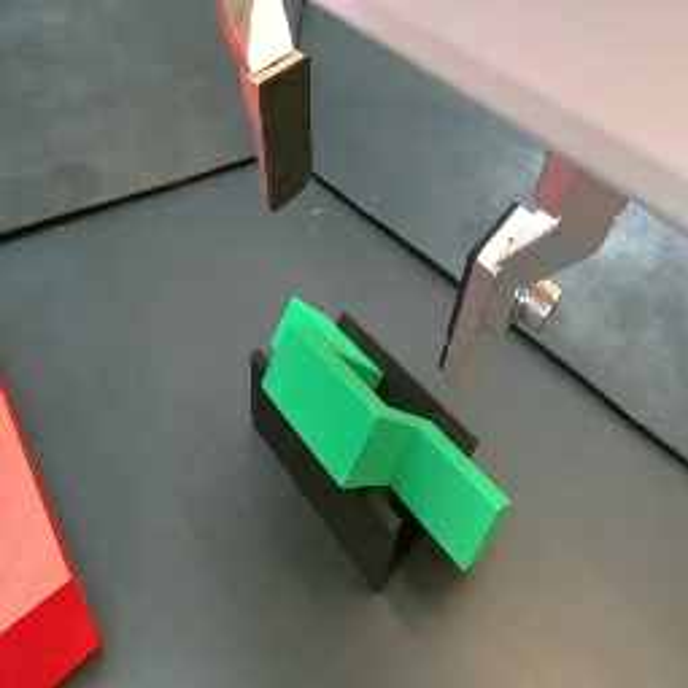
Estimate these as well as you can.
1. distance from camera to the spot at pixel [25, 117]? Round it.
15 in
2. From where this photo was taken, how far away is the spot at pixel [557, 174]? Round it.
4 in
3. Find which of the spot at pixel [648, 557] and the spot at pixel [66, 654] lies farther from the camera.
the spot at pixel [648, 557]
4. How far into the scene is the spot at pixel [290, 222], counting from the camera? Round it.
18 in
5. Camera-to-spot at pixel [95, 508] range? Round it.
10 in
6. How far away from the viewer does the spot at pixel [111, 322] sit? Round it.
13 in
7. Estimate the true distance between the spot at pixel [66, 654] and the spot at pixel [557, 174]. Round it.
9 in
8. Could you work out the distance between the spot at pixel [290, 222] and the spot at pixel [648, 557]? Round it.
15 in
